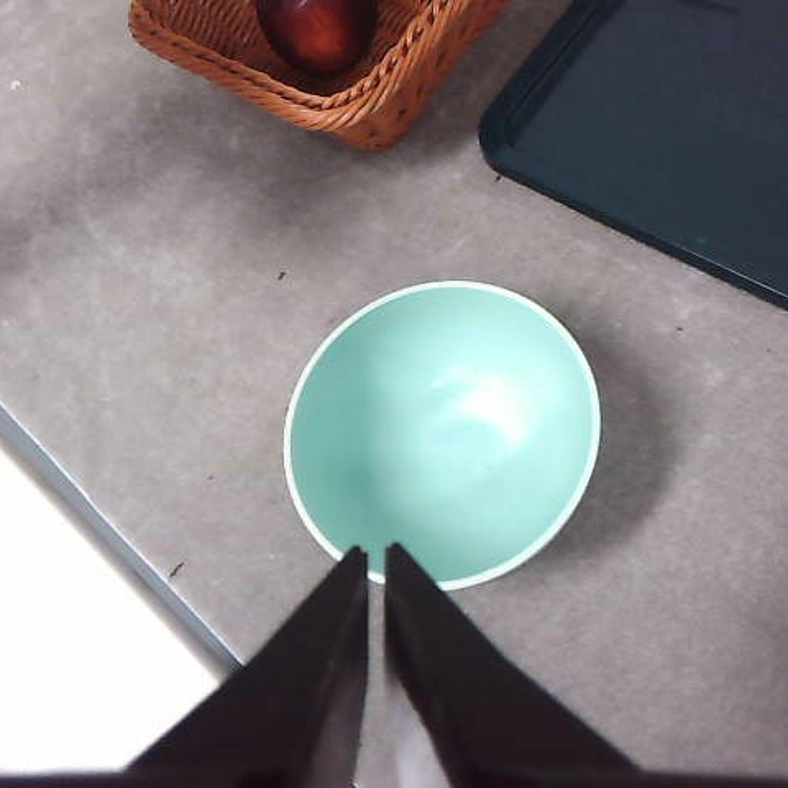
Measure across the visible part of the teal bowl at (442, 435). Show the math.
Actual span ≈ 12.2 cm
Edge pixels: (284, 435), (598, 435)
Span in pixels = 598 - 284 = 314 px
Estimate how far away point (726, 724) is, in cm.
25.8
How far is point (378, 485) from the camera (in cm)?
32.1
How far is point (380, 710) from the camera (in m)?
0.30
